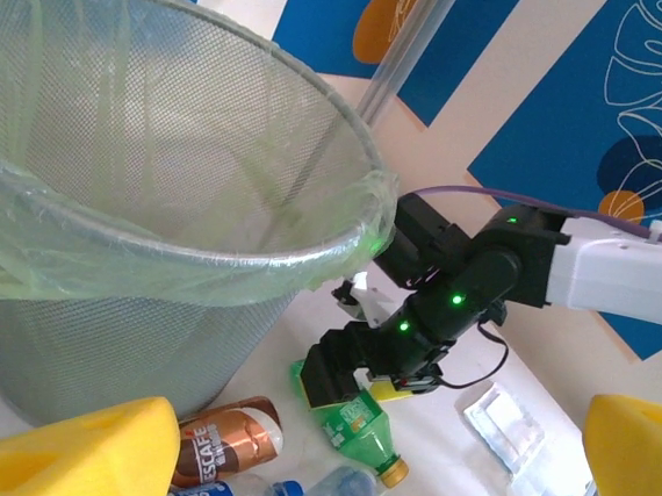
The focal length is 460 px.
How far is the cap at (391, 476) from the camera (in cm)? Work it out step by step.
Actual size ≈ 2.8 cm
Endpoints: (383, 483), (405, 464)
Apparent size = sqrt((405 - 383)^2 + (483 - 464)^2) = 29 px
Distance from the camera = focal length * actual size / apparent size = 460 * 2.8 / 29 = 44.4 cm
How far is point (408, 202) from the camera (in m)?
0.39
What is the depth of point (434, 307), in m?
0.38
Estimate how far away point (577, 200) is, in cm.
70.1
